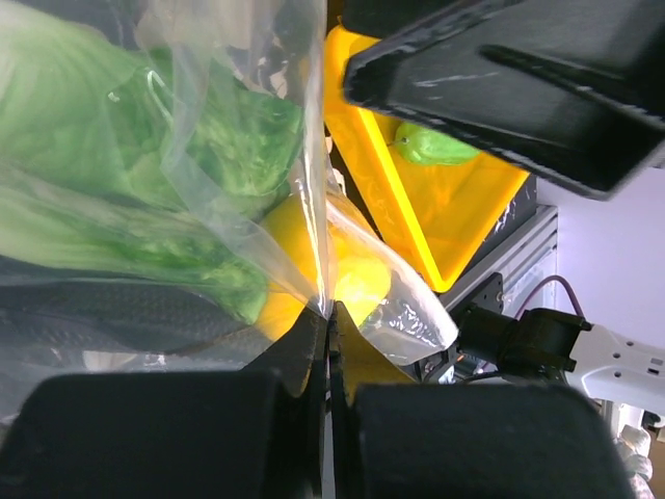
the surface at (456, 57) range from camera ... 3.8 in
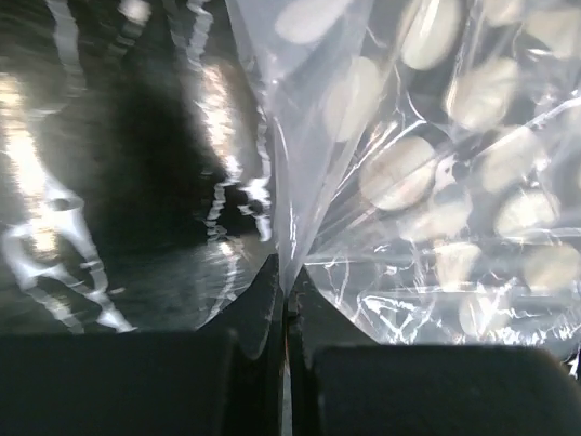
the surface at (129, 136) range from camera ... 5.4 in
